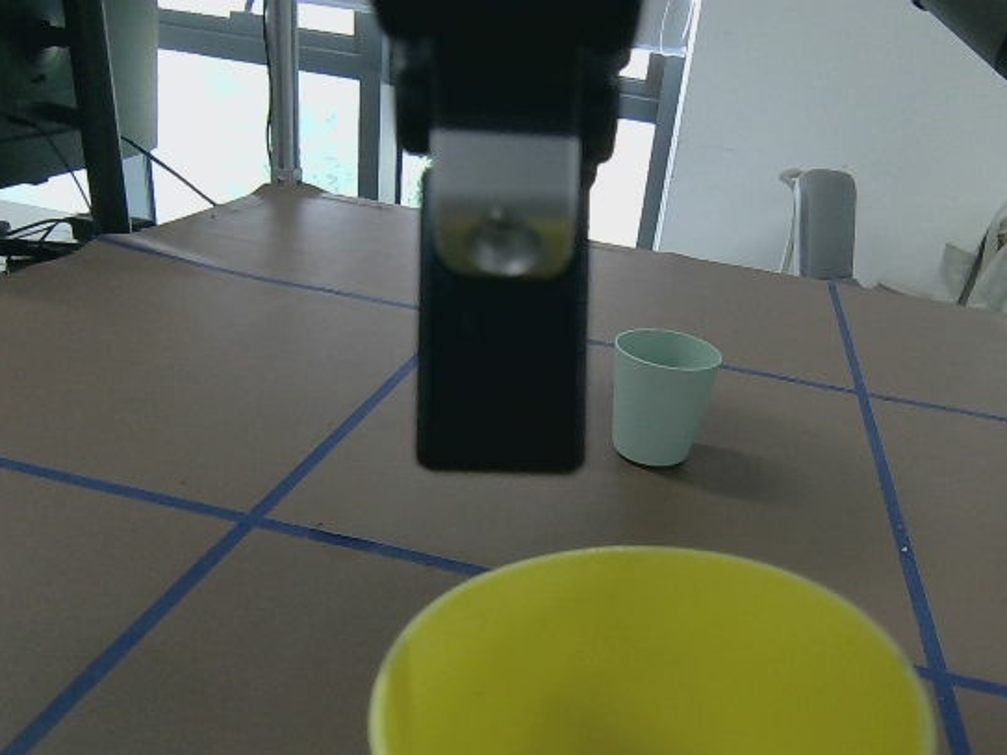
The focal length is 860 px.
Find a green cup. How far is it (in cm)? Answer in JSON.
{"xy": [662, 371], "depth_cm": 59.2}
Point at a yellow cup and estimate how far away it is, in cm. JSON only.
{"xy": [614, 718], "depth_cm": 16.0}
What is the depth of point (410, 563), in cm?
49.6
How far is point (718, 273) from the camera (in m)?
1.129
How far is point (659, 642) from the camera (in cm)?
15.9
